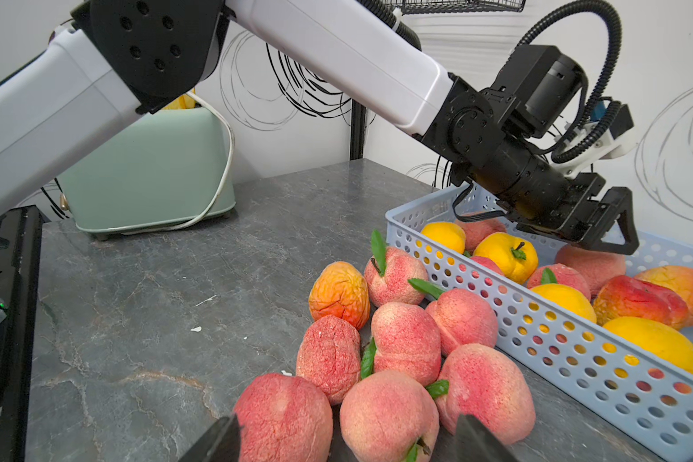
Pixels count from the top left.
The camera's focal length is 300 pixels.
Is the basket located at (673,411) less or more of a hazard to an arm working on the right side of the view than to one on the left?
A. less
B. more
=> B
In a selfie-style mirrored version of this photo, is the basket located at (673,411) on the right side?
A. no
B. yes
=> A
